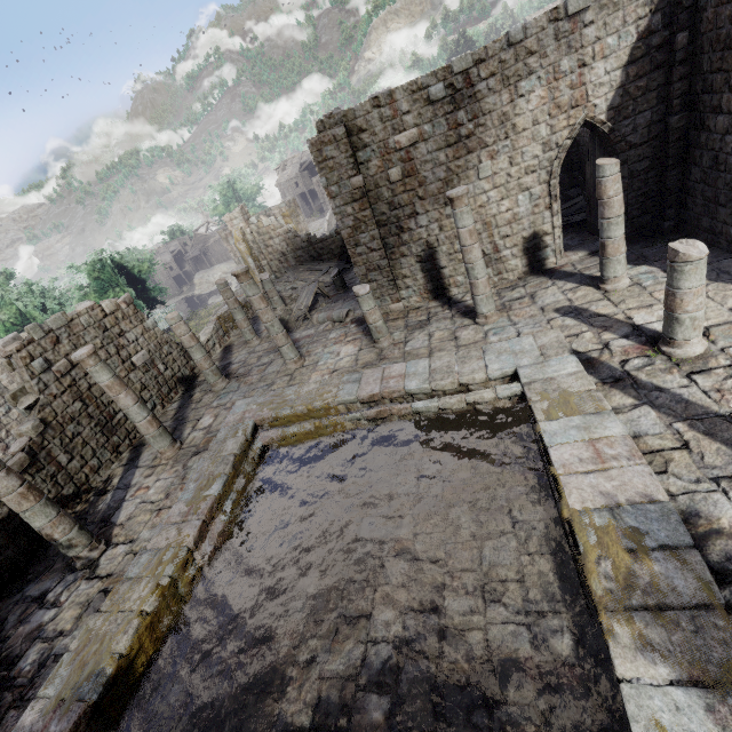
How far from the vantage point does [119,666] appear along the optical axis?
6164 millimetres

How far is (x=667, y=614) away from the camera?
4.04m

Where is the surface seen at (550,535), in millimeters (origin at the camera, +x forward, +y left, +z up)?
(5707, -2880, -2648)

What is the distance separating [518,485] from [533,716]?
10.4 ft

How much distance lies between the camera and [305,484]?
8.73m

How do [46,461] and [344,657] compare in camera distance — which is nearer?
[344,657]

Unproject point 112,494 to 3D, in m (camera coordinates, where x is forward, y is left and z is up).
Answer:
(11.05, 7.65, -3.89)

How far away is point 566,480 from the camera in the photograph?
569cm

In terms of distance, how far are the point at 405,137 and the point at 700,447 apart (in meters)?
10.9

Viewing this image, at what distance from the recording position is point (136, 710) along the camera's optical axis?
5.92m

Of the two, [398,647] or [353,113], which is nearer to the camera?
[398,647]

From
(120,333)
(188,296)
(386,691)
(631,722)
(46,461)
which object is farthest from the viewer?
(188,296)

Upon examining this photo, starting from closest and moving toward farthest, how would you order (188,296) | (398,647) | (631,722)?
(631,722) → (398,647) → (188,296)

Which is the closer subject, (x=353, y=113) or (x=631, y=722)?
(x=631, y=722)

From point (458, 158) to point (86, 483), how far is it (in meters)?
15.7

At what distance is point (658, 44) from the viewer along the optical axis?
9.53 metres

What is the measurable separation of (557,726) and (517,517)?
8.47 feet

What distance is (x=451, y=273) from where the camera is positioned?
13664 mm

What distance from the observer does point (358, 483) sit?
8.12 metres

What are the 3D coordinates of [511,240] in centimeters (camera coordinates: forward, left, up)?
(1273, -507, 435)

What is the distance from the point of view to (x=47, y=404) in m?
11.1

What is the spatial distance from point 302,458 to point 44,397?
27.4 feet

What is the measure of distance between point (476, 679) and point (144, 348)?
49.8 feet
